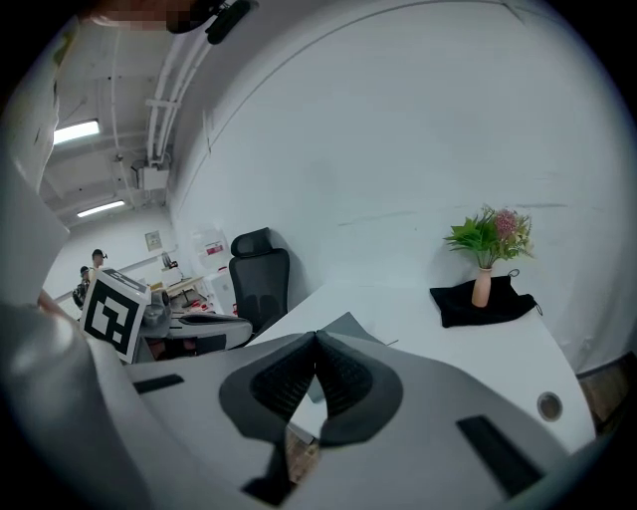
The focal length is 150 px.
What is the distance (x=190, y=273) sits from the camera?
3009mm

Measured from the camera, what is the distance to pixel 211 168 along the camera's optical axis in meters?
1.158

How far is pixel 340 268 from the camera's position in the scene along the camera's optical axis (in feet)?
2.400

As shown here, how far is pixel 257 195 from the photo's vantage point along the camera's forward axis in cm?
90.3

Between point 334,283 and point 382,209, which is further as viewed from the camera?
point 334,283

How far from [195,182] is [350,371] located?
2348 mm

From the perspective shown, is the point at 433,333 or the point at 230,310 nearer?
the point at 433,333

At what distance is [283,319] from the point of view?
56.8 cm

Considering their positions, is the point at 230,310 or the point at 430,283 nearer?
the point at 430,283

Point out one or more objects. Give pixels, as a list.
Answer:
- black cloth [508, 304]
- vase [481, 286]

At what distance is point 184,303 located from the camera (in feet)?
9.123

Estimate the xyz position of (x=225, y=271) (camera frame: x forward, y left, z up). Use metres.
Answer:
(1.294, 0.874, -0.110)

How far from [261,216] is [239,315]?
71.4 centimetres

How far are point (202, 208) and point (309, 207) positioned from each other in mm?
1611

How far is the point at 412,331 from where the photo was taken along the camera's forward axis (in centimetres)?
35.6

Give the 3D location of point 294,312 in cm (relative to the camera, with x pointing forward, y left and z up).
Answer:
(60.6, 9.9, -21.9)

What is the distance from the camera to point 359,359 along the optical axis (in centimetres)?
6.9

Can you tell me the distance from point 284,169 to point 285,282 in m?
0.627
